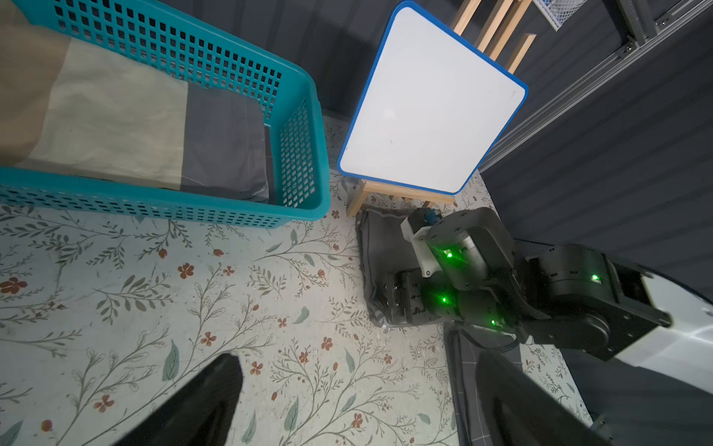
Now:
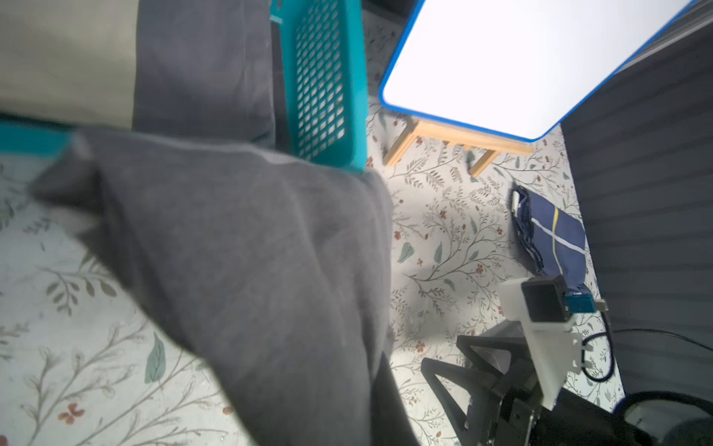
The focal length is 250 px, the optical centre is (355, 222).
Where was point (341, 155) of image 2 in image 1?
[312, 203]
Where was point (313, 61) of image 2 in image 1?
[292, 148]
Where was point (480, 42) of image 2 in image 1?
[396, 134]
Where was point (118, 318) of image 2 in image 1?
[146, 328]
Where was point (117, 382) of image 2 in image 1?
[140, 379]
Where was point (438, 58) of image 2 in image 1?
[372, 144]
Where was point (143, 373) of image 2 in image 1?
[161, 372]
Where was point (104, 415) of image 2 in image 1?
[128, 406]
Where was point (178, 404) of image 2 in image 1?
hidden
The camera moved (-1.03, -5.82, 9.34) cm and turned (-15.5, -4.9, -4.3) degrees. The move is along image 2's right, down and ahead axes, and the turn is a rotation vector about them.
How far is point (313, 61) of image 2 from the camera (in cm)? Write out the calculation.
Match in image 1: (292, 148)
Lens distortion: small, but non-square pixels can throw off triangulation
Depth ~ 26.4 cm
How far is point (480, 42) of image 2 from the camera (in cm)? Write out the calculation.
Match in image 1: (396, 134)
Lens distortion: small, but non-square pixels can throw off triangulation
Depth ~ 22.5 cm
